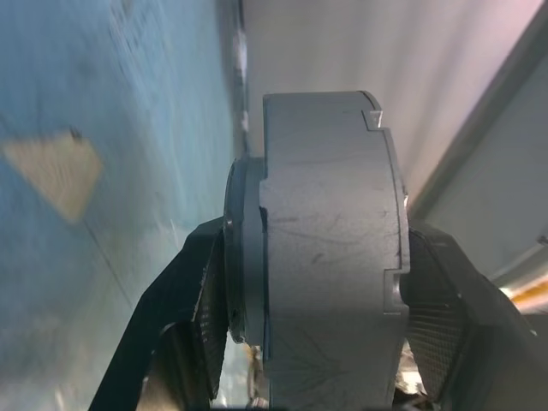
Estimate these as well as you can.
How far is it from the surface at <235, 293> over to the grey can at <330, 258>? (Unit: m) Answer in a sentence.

Taking depth into account, the surface at <235, 293> and the grey can at <330, 258> are 0.026 m apart.

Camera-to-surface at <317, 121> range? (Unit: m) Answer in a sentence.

In this image, the depth of the surface at <317, 121> is roughly 0.086 m.

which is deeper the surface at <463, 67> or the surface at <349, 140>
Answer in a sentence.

Comparing the surface at <463, 67> with the surface at <349, 140>, the object at greater depth is the surface at <463, 67>.

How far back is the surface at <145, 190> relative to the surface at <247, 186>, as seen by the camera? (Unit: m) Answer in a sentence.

Relative to the camera, the surface at <145, 190> is deeper than the surface at <247, 186> by 0.051 m.

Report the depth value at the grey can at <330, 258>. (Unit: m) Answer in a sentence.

The estimated depth of the grey can at <330, 258> from the camera is 0.070 m.

